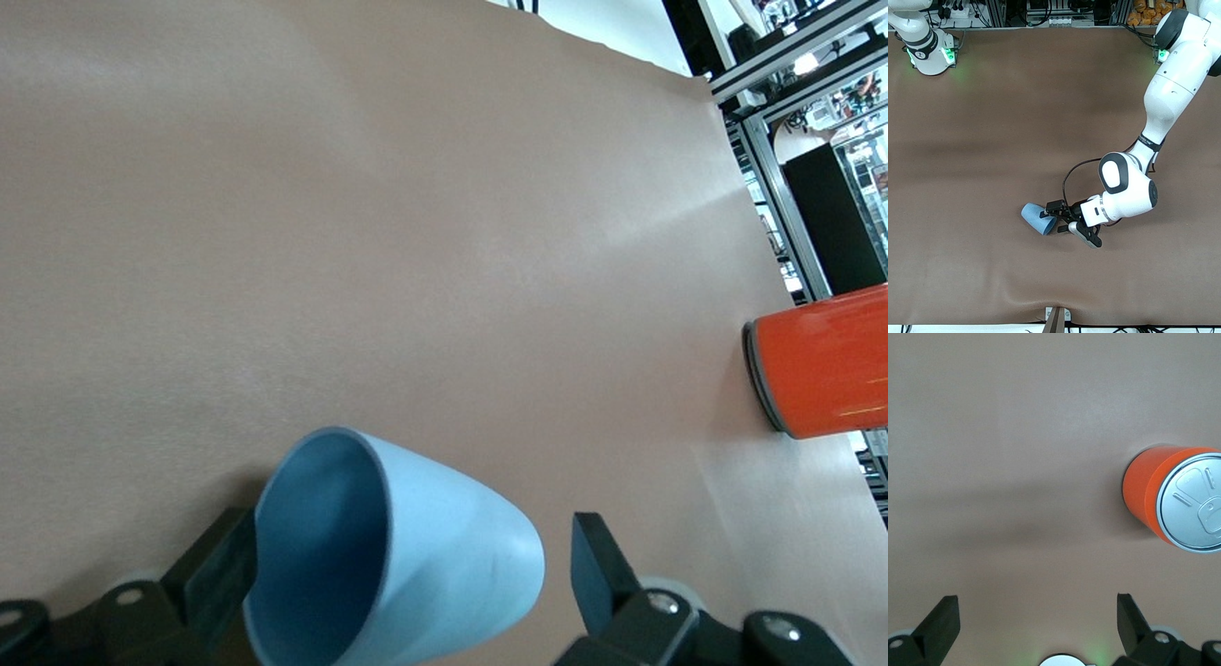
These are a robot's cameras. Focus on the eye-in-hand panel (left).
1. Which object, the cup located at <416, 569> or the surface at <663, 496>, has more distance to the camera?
surface at <663, 496>
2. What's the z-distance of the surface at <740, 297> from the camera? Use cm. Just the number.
78.6
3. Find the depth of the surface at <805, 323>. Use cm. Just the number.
68.1
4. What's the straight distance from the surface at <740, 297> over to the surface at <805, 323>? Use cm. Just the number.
11.6
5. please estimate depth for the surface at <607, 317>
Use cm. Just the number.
46.2
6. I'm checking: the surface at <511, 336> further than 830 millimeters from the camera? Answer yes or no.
no
